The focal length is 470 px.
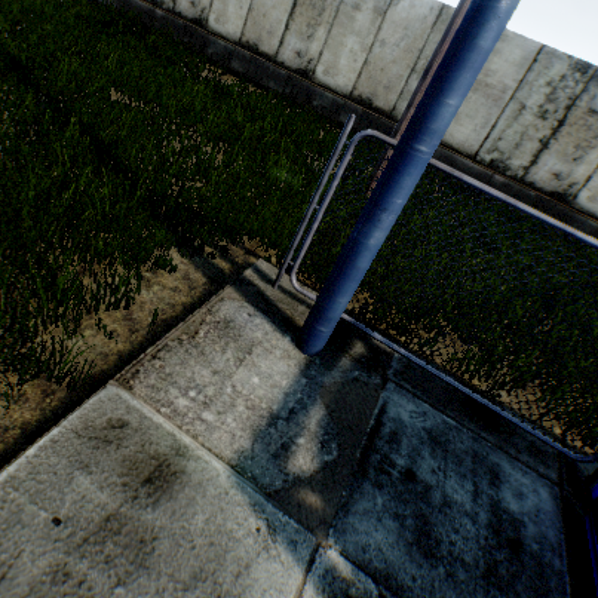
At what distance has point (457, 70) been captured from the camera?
3335 millimetres

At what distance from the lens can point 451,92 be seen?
135 inches

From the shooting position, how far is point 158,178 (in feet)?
22.2

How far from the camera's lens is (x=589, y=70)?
1039 cm

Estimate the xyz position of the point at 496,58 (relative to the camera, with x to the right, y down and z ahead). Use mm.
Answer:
(4642, -5720, 10881)

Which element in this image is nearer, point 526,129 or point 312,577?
point 312,577

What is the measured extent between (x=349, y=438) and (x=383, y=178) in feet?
7.53

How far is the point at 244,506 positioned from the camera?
3.58 metres

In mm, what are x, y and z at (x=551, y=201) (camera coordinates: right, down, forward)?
(6156, -2486, 11874)

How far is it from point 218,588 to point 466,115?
11.6 m

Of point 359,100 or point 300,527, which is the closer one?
point 300,527

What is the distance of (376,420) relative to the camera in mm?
4738

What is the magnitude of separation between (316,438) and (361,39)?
36.0 feet

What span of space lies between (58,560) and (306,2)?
42.8ft

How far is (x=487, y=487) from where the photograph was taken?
4.67m

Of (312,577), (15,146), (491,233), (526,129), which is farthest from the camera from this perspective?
(526,129)

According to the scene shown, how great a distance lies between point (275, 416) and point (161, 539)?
138cm

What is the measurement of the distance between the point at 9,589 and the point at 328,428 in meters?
2.55

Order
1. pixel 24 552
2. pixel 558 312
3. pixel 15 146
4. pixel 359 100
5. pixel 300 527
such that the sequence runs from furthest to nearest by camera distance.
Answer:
pixel 359 100
pixel 558 312
pixel 15 146
pixel 300 527
pixel 24 552

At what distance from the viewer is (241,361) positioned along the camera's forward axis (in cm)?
461

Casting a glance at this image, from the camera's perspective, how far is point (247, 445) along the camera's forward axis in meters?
3.95

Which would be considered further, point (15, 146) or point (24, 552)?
point (15, 146)

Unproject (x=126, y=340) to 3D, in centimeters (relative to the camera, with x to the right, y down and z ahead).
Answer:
(-164, 37, 447)
